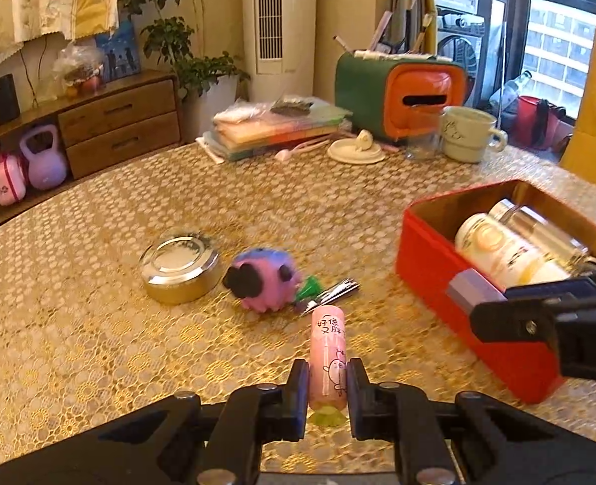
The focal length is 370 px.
I want the one farther from the camera, the spot at pixel (x=445, y=19) or the spot at pixel (x=378, y=132).

spot at pixel (x=445, y=19)

I want the one farther from the camera, the spot at pixel (x=282, y=323) or the spot at pixel (x=161, y=380).

spot at pixel (x=282, y=323)

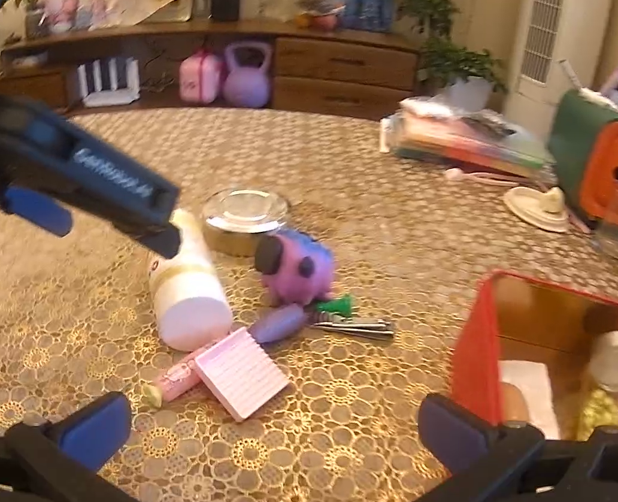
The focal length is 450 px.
I want the one farther from the camera, the spot at pixel (x=158, y=348) or the spot at pixel (x=537, y=32).

spot at pixel (x=537, y=32)

I want the one farther from the camera, the spot at pixel (x=353, y=479) or the spot at pixel (x=512, y=366).

spot at pixel (x=512, y=366)

